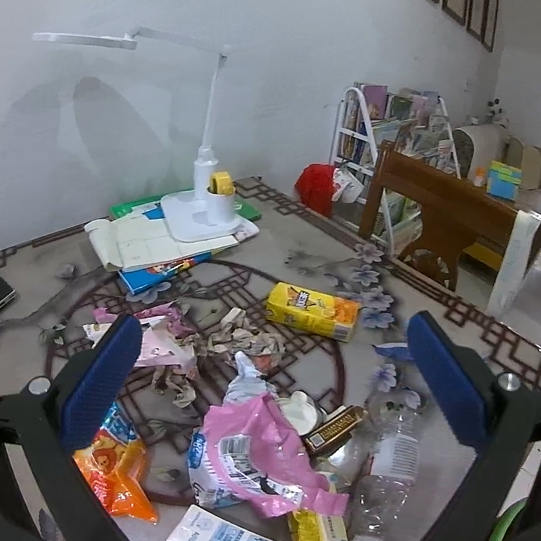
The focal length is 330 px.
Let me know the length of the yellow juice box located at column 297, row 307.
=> 13.3 centimetres
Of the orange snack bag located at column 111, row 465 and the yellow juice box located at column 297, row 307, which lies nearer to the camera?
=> the orange snack bag
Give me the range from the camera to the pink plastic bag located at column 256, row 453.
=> 22.6 centimetres
